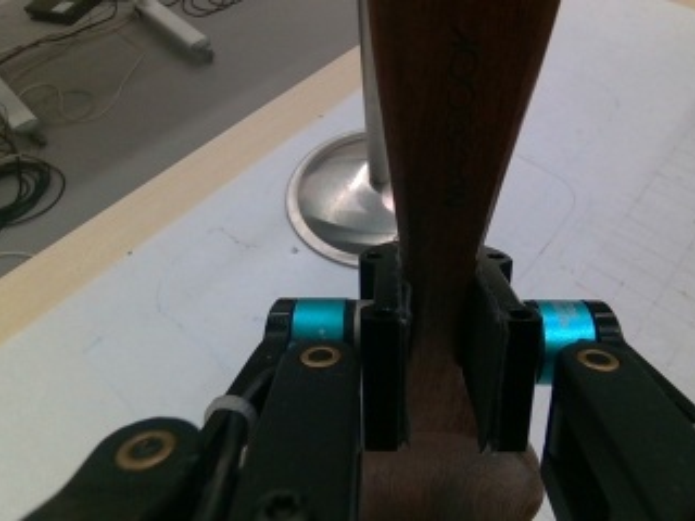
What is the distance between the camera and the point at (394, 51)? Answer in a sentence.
From where the picture was taken, the point at (394, 51) is about 6.0 cm away.
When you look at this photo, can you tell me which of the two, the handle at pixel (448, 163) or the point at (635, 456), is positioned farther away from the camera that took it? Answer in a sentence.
Checking the handle at pixel (448, 163) against the point at (635, 456), the farther from the camera turns out to be the handle at pixel (448, 163).
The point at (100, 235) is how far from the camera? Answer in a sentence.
As far as I can tell, the point at (100, 235) is 38.0 cm from the camera.
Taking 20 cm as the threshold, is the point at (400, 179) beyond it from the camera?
No.
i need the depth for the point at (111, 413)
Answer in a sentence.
Looking through the camera, the point at (111, 413) is about 29.2 cm away.
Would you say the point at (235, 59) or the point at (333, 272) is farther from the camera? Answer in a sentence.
Of the point at (235, 59) and the point at (333, 272), the camera is farther from the point at (235, 59).
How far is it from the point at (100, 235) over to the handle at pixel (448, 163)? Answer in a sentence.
Between the point at (100, 235) and the handle at pixel (448, 163), the distance is 37.1 cm.
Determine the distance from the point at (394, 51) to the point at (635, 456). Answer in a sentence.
The straight-line distance between the point at (394, 51) and the point at (635, 456) is 5.6 cm.
